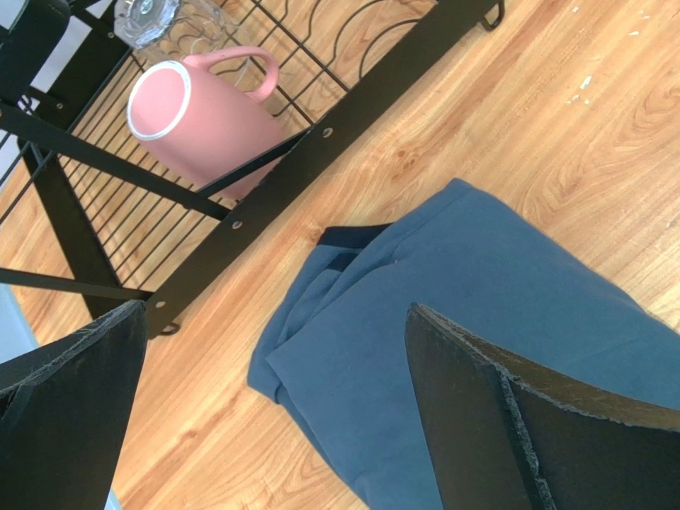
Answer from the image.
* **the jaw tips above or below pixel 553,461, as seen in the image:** above
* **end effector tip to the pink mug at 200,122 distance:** 20 centimeters
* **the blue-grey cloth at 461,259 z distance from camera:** 28 centimeters
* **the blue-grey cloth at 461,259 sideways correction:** right 11 centimeters
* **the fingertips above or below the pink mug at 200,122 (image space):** below
